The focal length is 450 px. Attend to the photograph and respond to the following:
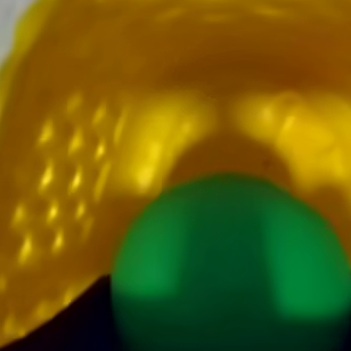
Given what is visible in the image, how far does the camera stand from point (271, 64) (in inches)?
7.68

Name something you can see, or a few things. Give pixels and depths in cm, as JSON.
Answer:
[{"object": "green pear", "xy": [234, 287], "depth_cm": 9.5}]

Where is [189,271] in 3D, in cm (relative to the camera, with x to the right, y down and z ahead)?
(0.3, 2.2, 9.8)

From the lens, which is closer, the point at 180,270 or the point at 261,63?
the point at 180,270

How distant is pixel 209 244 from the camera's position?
100 millimetres

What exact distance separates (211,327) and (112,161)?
111mm

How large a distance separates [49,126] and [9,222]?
33 millimetres

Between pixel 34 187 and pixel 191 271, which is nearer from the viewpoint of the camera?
pixel 191 271

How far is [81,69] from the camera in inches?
5.51

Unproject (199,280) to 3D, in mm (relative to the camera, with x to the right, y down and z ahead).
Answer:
(5, 23, 97)

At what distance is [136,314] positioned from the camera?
4.04 inches

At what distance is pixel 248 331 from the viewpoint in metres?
0.092

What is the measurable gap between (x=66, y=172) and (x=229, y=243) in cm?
8.3

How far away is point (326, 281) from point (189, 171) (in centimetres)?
11.9

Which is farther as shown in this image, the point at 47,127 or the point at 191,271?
the point at 47,127

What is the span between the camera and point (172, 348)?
97 millimetres

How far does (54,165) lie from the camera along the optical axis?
151mm

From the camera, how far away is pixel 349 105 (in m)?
0.203
